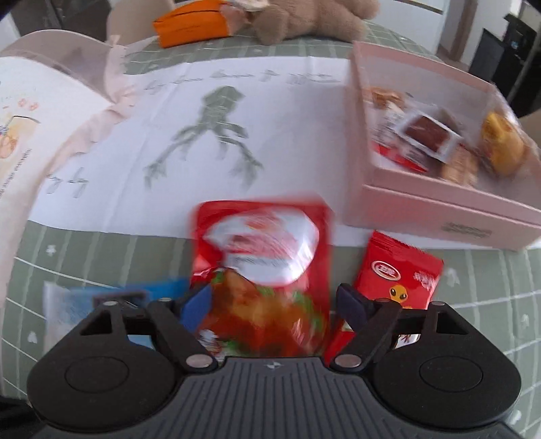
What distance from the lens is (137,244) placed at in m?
0.19

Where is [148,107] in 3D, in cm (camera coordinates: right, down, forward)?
(-16.7, -16.0, 28.1)

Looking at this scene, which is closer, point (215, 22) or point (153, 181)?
point (153, 181)

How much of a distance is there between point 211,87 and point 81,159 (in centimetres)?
19.7

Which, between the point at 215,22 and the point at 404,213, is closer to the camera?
the point at 404,213

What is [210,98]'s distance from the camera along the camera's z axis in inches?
10.81

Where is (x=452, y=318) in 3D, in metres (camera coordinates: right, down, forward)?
(0.063, 0.032, 0.068)

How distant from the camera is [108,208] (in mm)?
212

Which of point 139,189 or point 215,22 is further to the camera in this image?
point 215,22

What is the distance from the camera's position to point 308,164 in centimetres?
21.8

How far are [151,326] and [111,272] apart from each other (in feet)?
0.47

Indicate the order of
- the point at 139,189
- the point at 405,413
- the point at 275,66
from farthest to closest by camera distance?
the point at 275,66
the point at 139,189
the point at 405,413

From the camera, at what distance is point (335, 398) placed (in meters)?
0.04

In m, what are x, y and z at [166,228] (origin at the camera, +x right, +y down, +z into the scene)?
(-0.089, 0.002, 0.197)

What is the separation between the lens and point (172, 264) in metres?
0.18

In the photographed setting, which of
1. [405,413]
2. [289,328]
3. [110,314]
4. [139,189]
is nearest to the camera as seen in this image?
[405,413]

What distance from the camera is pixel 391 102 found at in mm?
234

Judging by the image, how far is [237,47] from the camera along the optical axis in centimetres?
34.5

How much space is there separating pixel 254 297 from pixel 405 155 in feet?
0.60

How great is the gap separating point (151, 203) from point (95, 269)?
81 millimetres

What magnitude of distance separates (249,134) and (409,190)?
0.539 ft

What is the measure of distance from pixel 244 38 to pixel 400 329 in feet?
1.59

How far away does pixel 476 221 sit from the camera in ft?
0.46
